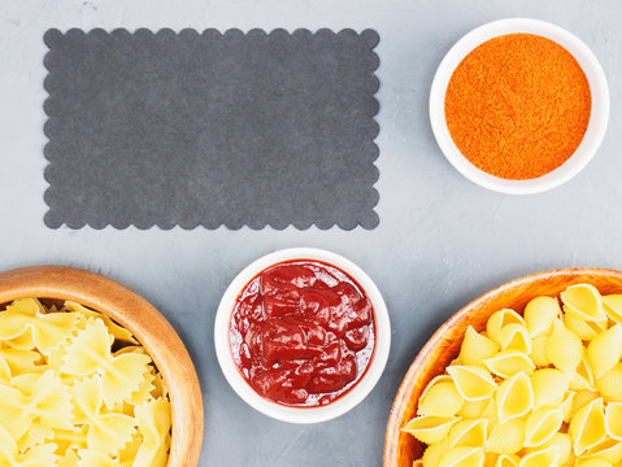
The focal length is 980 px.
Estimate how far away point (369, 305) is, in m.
0.456
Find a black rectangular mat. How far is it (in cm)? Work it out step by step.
Pixel: (211, 127)
Edge pixels: (44, 127), (377, 130)
Apparent size = sqrt((377 - 44)**2 + (130 - 127)**2) = 333 px
Real size ~ 16.6 cm
Distance from the camera = focal length * real size / apparent size = 980 * 16.6 / 333 = 48.9 cm
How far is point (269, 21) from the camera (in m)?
0.489
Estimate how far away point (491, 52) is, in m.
0.465
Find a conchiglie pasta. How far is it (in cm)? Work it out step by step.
Pixel: (430, 427)
Edge pixels: (401, 430), (457, 420)
Apparent size = sqrt((457 - 401)**2 + (430 - 420)**2) = 57 px
Real size ~ 2.5 cm
Distance from the camera = focal length * real size / apparent size = 980 * 2.5 / 57 = 43.0 cm
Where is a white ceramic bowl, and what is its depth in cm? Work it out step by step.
Pixel: (594, 118)
Edge pixels: (430, 95), (608, 114)
Apparent size = sqrt((608 - 430)**2 + (114 - 95)**2) = 179 px
Real size ~ 8.4 cm
Distance from the camera = focal length * real size / apparent size = 980 * 8.4 / 179 = 46.0 cm
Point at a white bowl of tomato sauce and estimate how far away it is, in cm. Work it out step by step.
Pixel: (303, 335)
Edge pixels: (225, 292), (379, 376)
Apparent size = sqrt((379 - 225)**2 + (376 - 292)**2) = 175 px
Real size ~ 8.1 cm
Distance from the camera = focal length * real size / apparent size = 980 * 8.1 / 175 = 45.4 cm
